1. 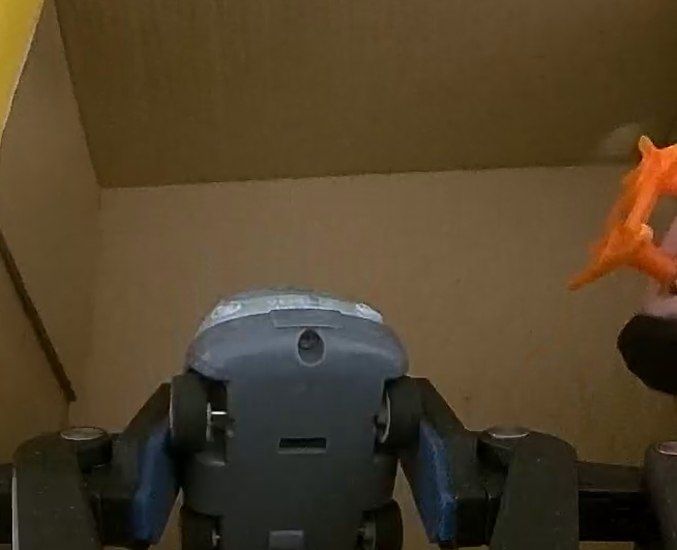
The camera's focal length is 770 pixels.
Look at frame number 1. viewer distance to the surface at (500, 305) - 26 centimeters
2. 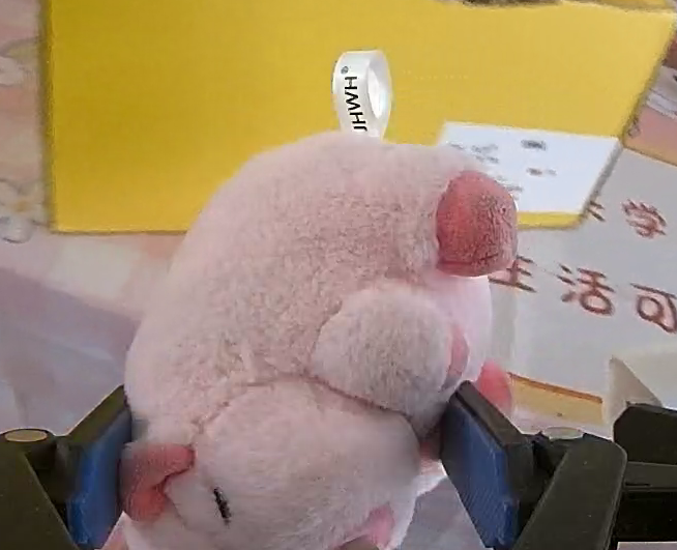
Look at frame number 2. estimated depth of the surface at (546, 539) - 8 centimeters
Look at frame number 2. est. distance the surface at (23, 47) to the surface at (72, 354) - 18 centimeters
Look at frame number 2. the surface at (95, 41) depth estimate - 22 centimeters
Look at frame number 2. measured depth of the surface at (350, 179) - 13 centimeters
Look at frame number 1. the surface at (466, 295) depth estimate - 26 centimeters
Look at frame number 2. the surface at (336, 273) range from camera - 13 centimeters
